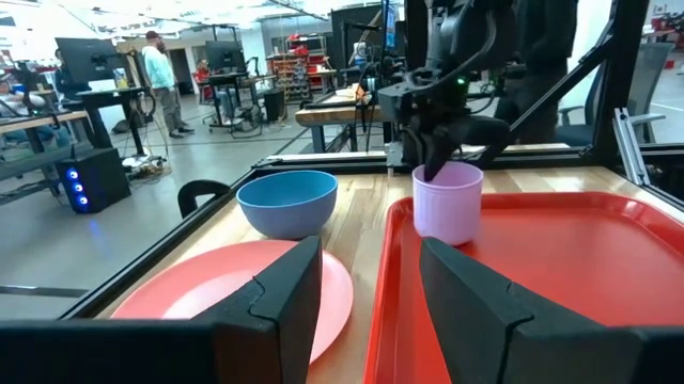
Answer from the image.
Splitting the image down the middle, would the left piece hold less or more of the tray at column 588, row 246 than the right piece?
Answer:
less
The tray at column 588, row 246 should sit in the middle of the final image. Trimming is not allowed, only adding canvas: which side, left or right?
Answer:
right
